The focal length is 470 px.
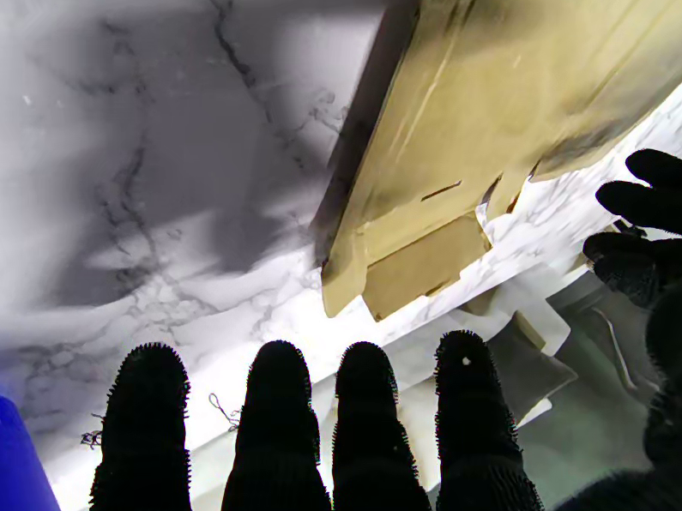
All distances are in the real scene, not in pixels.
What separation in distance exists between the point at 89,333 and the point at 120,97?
103mm

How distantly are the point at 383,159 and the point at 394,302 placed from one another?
0.095 m

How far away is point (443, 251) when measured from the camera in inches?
10.31

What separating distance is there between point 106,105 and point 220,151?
0.109 ft

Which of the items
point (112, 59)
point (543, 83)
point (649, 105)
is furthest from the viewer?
point (649, 105)

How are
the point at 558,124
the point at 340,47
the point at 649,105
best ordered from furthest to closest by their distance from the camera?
the point at 649,105 > the point at 558,124 > the point at 340,47

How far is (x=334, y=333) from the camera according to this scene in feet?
1.180

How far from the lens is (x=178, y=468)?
100 millimetres

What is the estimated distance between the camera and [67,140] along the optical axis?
102 millimetres

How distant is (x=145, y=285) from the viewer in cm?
16.6

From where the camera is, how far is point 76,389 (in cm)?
20.3

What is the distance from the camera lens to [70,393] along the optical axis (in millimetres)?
203

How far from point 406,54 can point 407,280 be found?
13.8 cm

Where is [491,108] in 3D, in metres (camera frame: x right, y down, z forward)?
(0.062, -0.060, 0.187)

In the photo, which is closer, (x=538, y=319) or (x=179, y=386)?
(x=179, y=386)

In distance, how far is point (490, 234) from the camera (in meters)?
0.364

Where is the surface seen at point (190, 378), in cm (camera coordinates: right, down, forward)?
(-8.3, 6.8, 26.7)

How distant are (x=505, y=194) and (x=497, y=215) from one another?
1.5cm

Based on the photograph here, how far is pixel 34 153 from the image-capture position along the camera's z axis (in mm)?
101

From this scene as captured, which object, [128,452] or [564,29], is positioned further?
[564,29]

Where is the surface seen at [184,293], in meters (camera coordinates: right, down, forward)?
(-0.059, 0.015, 0.185)

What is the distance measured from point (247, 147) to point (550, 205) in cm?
33.0
